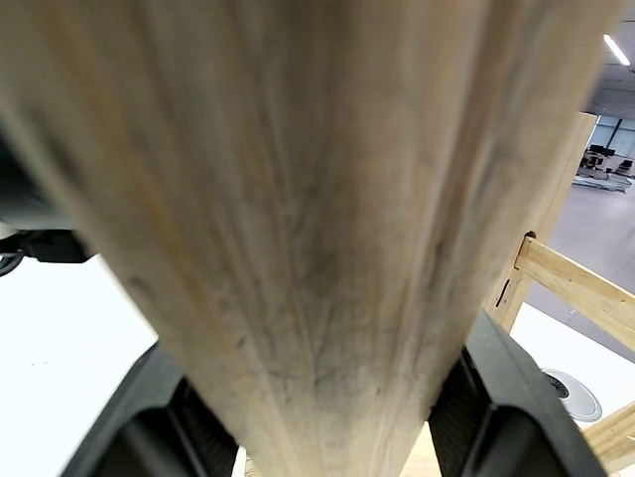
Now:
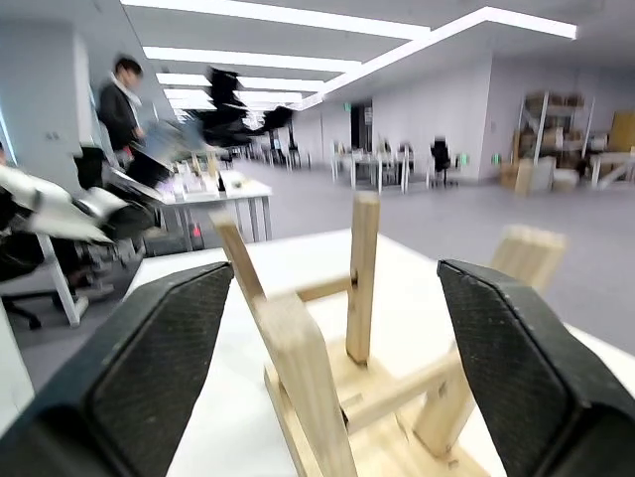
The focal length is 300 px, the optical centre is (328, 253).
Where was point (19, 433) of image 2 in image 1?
on the gripper
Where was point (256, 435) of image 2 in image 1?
out of view
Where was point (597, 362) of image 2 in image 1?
on the gripper
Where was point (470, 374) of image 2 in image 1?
on the gripper
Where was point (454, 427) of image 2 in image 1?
out of view
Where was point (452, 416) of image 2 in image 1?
out of view
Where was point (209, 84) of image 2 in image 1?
out of view
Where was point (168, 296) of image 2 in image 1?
on the gripper
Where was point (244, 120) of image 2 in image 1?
out of view
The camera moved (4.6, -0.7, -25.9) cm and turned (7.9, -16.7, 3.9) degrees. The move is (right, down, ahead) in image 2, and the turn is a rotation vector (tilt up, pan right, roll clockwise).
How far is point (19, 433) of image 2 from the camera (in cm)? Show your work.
Same point in image 1: it moves with the camera, so can't triangulate
Depth by eye ~ 4.1 cm
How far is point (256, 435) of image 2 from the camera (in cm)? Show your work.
Same point in image 1: out of view, so can't triangulate
Depth by eye ~ 32.5 cm
